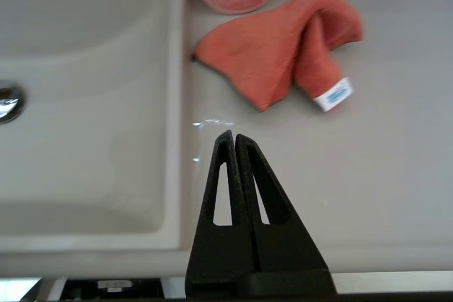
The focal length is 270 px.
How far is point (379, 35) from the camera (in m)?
0.363
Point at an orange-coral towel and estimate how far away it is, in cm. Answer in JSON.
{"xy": [279, 55], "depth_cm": 27.1}
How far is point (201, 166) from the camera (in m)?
0.331
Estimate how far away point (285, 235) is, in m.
0.077
